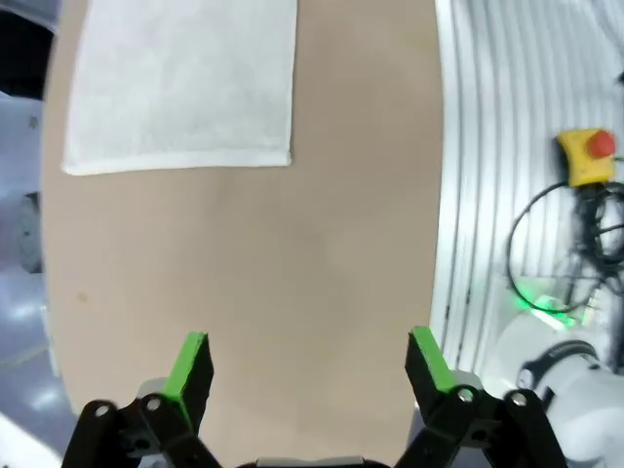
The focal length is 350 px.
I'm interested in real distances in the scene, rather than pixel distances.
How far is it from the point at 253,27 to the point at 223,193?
0.205 meters

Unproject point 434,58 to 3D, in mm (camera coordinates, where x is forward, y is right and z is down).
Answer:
(338, 136, -199)

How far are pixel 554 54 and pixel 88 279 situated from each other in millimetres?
813

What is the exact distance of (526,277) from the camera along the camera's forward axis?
475 millimetres

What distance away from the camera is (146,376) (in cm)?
46.1

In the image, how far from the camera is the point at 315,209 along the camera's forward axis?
38.5 centimetres

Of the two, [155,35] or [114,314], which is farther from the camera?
[114,314]

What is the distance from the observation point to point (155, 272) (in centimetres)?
43.2

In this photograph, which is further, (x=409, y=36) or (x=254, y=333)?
(x=254, y=333)

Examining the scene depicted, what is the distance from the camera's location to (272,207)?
39.3 centimetres

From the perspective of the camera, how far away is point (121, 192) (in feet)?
1.399

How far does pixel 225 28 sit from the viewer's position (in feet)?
1.222

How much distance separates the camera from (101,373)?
480 millimetres

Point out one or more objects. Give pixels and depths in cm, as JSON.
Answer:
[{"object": "yellow stop button box", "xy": [585, 157], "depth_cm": 38.0}, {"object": "towel", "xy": [186, 84], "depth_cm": 39.1}]

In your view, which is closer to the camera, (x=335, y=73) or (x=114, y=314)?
(x=335, y=73)

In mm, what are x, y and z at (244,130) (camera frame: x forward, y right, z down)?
(386, -76, -125)

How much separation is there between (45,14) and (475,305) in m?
2.302
